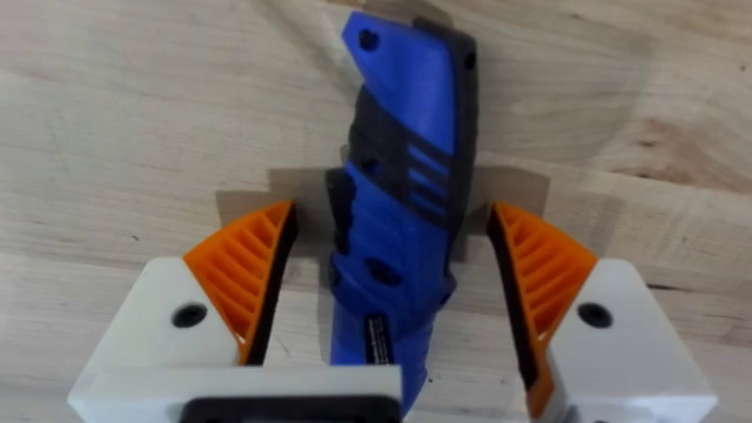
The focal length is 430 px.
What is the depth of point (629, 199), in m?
0.21
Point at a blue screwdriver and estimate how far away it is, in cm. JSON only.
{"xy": [400, 187], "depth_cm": 15.7}
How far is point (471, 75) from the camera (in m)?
0.15
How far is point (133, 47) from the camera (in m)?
0.17
